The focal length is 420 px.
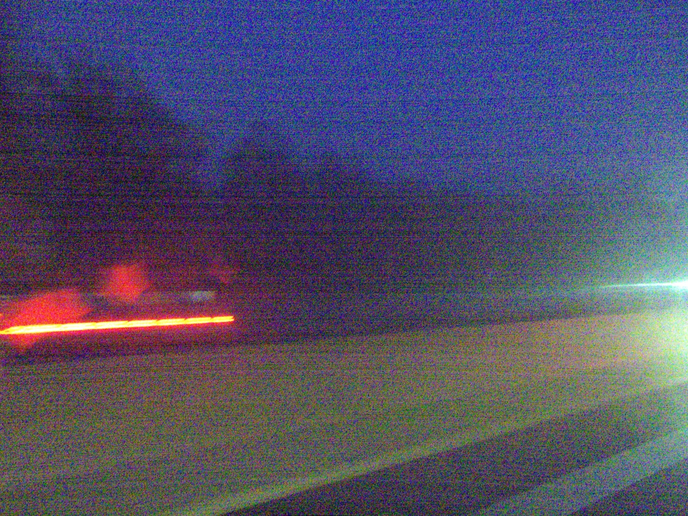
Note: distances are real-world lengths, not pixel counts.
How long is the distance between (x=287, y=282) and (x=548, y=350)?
32957 mm

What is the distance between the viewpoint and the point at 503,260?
56.0 metres

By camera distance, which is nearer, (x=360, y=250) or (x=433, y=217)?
(x=360, y=250)

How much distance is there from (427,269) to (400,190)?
1548cm

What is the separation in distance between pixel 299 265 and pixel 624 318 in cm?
3407

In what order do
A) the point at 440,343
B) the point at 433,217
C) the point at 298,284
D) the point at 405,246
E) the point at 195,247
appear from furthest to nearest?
the point at 433,217 > the point at 405,246 > the point at 298,284 > the point at 195,247 > the point at 440,343

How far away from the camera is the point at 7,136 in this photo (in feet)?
49.8

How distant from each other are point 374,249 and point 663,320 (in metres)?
38.4

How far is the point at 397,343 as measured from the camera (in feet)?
11.7

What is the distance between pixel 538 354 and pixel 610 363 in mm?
1403

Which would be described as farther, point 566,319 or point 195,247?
point 195,247

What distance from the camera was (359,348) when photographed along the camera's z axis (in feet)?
11.0

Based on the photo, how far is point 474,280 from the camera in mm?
49605

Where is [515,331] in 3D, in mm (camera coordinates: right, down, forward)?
(1755, 725, 4427)

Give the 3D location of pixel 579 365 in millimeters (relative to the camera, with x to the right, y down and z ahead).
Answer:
(2663, 1175, 4912)

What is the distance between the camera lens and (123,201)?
33808mm

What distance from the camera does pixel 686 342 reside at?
6531 millimetres

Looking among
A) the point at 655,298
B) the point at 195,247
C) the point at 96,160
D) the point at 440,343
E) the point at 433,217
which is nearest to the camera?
the point at 440,343

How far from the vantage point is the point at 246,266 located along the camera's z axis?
118 feet

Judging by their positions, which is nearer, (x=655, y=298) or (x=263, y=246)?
(x=655, y=298)

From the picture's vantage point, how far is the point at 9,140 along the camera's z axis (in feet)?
50.3

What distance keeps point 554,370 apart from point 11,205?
33651 mm

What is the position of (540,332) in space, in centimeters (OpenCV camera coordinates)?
(212, 77, 467)
